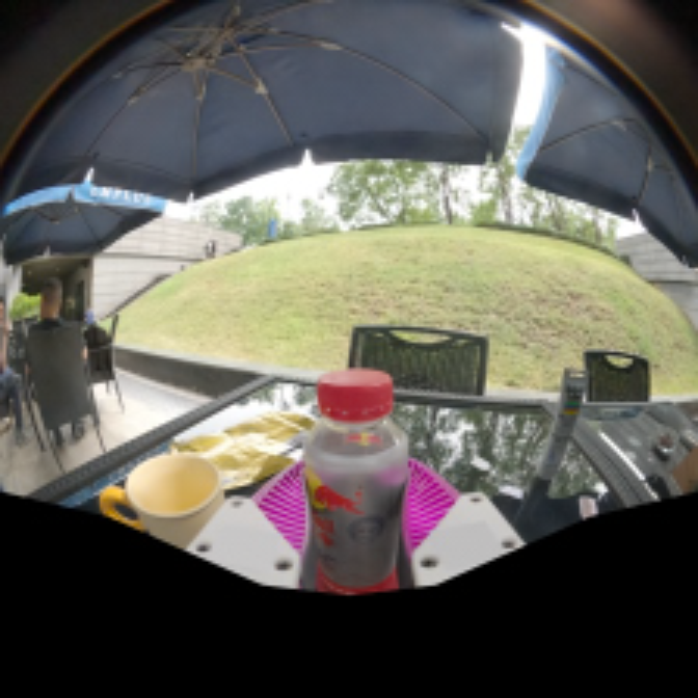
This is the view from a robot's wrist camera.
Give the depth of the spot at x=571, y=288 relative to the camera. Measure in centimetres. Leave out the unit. 293.9
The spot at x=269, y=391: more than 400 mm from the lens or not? Yep.
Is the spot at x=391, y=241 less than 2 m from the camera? Nope.
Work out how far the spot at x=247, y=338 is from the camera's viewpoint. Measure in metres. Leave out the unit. 3.443
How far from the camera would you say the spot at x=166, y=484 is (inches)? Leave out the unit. 7.3
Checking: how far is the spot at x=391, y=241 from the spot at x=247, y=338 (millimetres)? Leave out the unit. 2740
